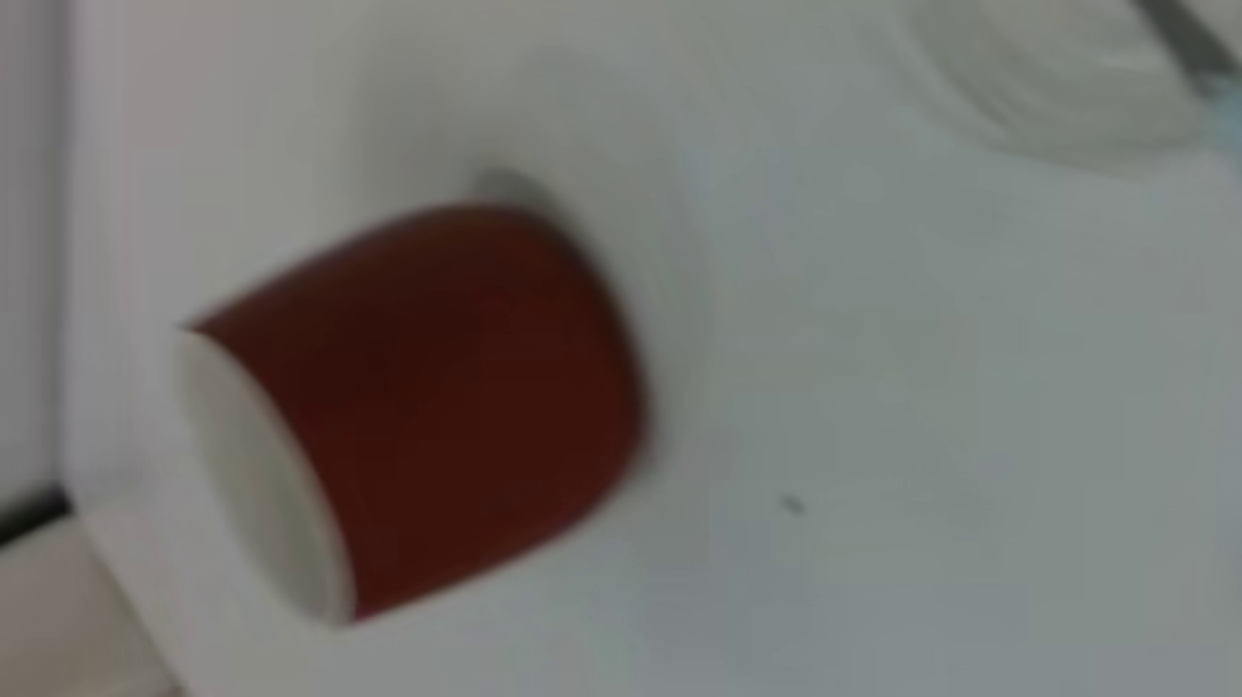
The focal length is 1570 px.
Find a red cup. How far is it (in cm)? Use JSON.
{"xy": [416, 405], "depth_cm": 35.7}
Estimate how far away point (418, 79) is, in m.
0.422
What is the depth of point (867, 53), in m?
0.292
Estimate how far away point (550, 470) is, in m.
0.381
